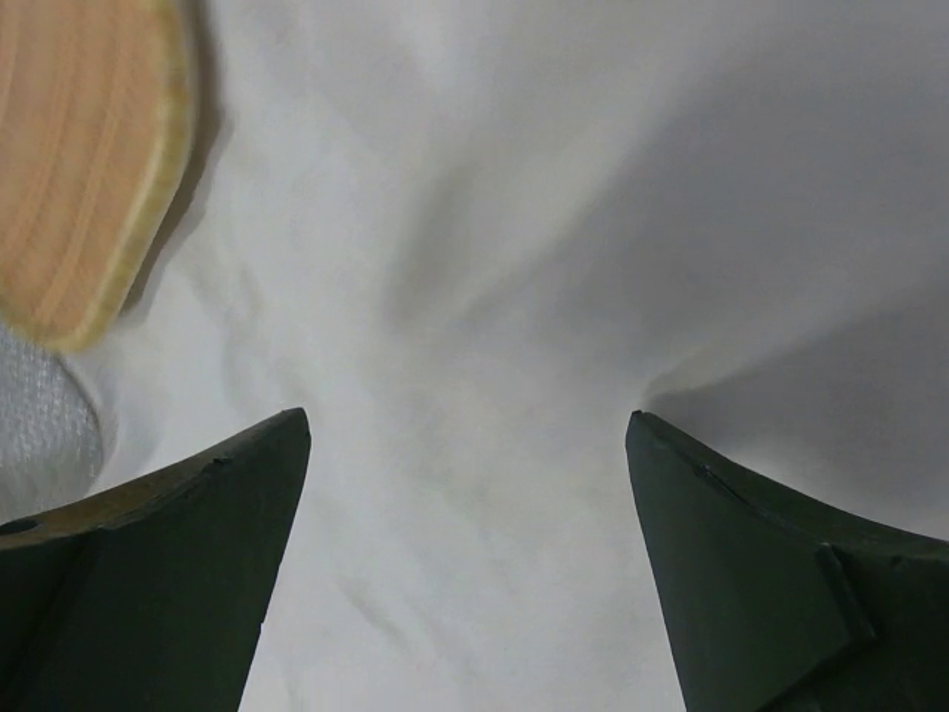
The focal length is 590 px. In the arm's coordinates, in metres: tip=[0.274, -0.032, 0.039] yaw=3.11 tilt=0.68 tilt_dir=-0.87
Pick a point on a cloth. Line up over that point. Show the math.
Cloth: at (482, 229)
Going straight down, the gripper lands at: (515, 383)
Error right in the image ≈ -0.009 m
Error up in the image ≈ 0.045 m
Image right, in the arm's axes = (cos(yaw), sin(yaw)) = (cos(3.11), sin(3.11)) = (-1.000, 0.032)
Image up, in the arm's axes = (-sin(yaw), cos(yaw)) = (-0.032, -1.000)
Move = error right × image right + error up × image up = -0.009 × (-1.000, 0.032) + 0.045 × (-0.032, -1.000) = (0.008, -0.045) m
Goal = tip + move = (0.274, -0.032) + (0.008, -0.045) = (0.282, -0.077) m
Length of the move = √(0.008² + (-0.045)²) = 0.046 m
Lined up to begin with (within 0.02 m)? 0.046 ≥ 0.02, so no
